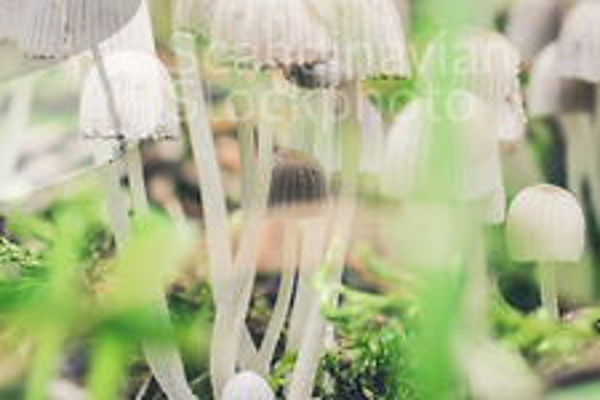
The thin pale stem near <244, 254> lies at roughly 111 mm from the camera.
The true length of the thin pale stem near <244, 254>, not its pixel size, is 25 mm.
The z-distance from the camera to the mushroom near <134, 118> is 103 mm.
